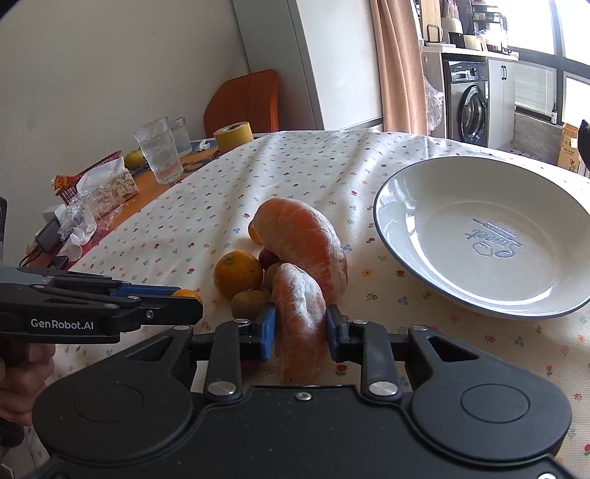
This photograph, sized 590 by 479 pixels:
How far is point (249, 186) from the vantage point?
0.343m

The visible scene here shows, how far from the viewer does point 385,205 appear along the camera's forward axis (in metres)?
0.213

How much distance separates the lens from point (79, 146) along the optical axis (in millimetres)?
893

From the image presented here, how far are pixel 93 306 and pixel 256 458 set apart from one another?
0.362 ft

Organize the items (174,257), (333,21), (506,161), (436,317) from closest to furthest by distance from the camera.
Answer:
(436,317)
(174,257)
(506,161)
(333,21)

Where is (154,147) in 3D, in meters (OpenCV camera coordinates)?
(-0.284, -0.182, 0.447)

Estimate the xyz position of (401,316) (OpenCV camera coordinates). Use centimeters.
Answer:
(6.4, 4.8, 16.7)

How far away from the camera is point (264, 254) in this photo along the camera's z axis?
0.210 meters

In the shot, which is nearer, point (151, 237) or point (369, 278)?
point (369, 278)

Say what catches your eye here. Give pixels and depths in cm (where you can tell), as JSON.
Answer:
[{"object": "glass", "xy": [159, 150]}, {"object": "peeled segment", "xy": [301, 324], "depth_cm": 11.7}, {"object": "bowl", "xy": [479, 236], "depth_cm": 20.0}]

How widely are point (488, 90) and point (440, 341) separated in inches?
83.38

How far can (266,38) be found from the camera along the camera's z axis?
0.924 meters

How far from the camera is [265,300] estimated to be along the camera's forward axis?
17.4cm

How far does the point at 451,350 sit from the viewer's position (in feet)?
0.236

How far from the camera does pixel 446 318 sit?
157 mm

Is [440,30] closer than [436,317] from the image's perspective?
No

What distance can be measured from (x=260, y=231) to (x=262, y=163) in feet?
0.793

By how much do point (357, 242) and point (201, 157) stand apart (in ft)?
1.584
